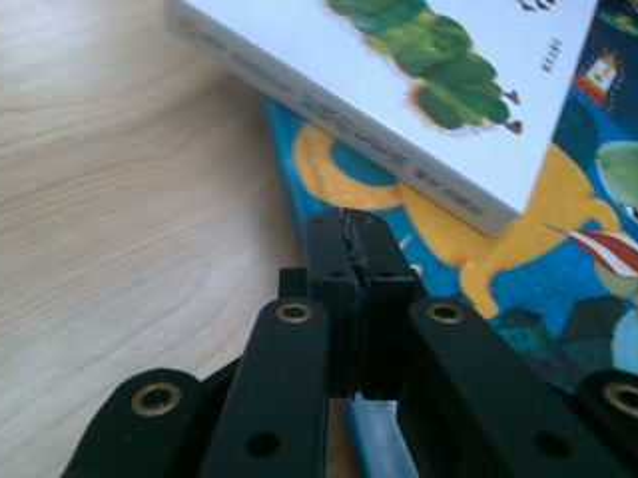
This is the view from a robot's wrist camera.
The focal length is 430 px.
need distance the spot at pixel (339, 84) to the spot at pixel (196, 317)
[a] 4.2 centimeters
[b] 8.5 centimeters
[b] 8.5 centimeters
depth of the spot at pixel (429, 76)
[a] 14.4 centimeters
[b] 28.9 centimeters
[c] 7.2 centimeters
[a] 14.4 centimeters
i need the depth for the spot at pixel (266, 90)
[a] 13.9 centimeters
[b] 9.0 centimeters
[a] 13.9 centimeters
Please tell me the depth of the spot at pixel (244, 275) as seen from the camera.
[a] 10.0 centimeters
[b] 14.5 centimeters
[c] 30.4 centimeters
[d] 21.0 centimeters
[b] 14.5 centimeters
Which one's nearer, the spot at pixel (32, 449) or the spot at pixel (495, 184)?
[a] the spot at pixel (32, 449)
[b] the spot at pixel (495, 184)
[a] the spot at pixel (32, 449)
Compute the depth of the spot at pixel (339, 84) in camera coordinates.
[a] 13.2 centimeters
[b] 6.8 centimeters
[a] 13.2 centimeters
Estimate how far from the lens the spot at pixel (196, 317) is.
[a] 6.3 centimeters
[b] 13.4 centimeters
[b] 13.4 centimeters
